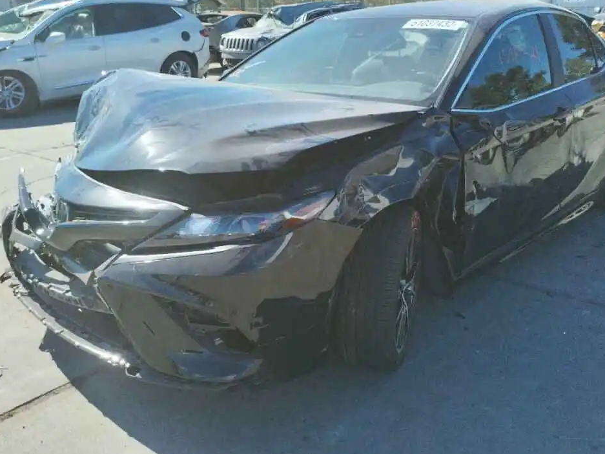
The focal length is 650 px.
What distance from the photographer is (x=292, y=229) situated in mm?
2348

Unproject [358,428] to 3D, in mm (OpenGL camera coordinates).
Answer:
(229, -831, -2724)

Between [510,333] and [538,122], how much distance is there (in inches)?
48.0

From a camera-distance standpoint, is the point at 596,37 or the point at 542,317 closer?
the point at 542,317

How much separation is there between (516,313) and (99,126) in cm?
244

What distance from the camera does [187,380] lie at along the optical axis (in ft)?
7.77

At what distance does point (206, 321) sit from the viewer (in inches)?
91.8

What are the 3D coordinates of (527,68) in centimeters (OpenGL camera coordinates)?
(134, 94, -384)

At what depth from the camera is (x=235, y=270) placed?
2260mm

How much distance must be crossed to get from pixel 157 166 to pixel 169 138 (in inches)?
7.9

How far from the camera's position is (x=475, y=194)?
3246 millimetres

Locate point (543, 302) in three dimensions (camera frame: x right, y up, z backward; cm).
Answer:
(140, -44, -381)

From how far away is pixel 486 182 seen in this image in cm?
332

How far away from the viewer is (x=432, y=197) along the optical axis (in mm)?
2993

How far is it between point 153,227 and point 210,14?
1651 centimetres

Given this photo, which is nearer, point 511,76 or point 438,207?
point 438,207

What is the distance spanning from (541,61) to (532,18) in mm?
283

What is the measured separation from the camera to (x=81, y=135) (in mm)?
3328

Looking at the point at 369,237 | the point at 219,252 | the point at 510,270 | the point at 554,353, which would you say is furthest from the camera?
the point at 510,270

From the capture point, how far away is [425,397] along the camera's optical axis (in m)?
2.92

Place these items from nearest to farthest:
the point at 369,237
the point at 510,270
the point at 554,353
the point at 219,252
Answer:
the point at 219,252 → the point at 369,237 → the point at 554,353 → the point at 510,270

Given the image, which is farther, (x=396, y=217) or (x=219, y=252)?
(x=396, y=217)

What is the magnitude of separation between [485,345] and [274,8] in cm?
1369
